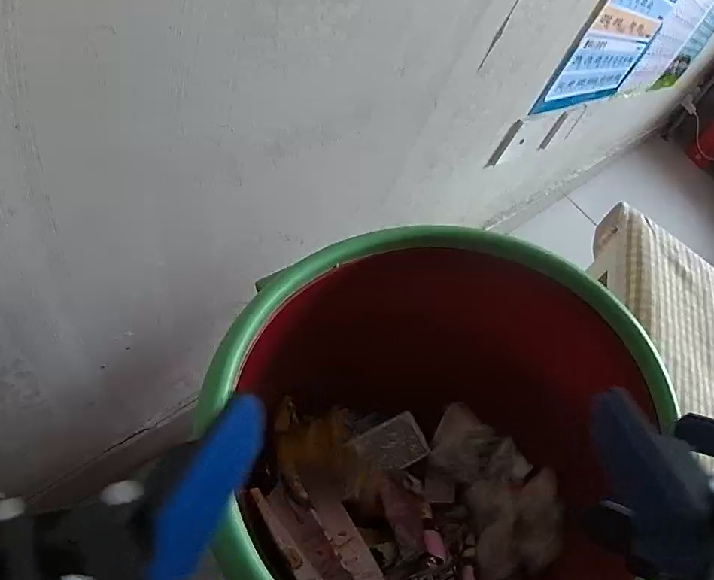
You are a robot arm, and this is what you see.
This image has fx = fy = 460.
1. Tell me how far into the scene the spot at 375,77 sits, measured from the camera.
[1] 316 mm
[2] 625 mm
1
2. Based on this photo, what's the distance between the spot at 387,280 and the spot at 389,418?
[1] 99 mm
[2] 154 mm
2
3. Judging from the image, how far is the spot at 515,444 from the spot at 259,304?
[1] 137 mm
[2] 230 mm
2
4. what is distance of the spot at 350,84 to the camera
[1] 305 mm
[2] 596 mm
1
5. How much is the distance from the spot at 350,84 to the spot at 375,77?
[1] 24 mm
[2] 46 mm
1
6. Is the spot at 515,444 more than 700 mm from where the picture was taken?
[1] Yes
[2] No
2
